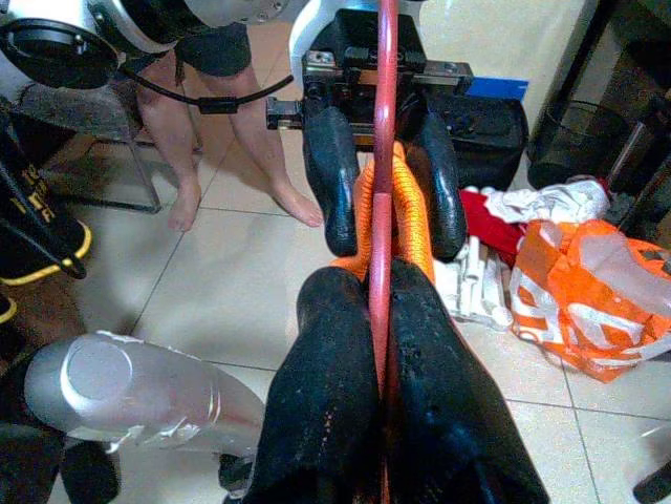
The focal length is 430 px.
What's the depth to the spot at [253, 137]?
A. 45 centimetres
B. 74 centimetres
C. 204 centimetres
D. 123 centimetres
D
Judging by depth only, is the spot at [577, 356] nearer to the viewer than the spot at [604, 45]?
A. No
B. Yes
B
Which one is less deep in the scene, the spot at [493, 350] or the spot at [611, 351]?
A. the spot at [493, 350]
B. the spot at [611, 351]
B
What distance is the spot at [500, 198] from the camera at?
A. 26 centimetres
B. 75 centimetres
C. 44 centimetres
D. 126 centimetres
D
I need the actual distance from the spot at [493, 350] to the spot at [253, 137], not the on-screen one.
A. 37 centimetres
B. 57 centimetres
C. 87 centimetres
C
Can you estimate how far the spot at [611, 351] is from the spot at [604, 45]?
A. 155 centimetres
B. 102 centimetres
B
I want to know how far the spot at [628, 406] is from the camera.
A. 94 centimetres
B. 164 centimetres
A
